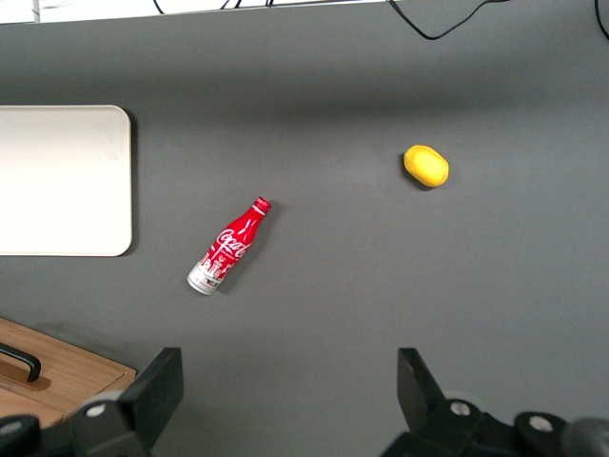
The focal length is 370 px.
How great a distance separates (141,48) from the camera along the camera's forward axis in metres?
0.648

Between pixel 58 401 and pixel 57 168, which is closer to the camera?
pixel 58 401

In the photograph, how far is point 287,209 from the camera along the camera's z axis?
0.651m

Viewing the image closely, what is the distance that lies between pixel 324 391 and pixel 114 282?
0.427m

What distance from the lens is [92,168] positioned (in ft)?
2.148

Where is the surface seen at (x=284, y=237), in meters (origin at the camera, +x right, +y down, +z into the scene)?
(-0.044, 0.015, 0.652)

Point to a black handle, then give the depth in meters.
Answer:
(35, 363), 0.554 meters

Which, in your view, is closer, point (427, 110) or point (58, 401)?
point (58, 401)

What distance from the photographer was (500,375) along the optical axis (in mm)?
653

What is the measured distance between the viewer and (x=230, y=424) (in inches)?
26.11

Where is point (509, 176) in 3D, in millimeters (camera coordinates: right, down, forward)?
(354, -93, 642)

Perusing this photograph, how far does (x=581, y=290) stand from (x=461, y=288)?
216 mm

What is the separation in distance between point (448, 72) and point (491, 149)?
0.154m

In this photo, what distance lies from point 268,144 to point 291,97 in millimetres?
91

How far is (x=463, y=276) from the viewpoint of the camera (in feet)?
2.129

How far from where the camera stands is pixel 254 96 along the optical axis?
0.647m

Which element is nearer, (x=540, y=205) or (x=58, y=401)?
(x=58, y=401)

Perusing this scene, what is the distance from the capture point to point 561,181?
2.104 ft

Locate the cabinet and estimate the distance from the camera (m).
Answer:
(56, 376), 0.574 m
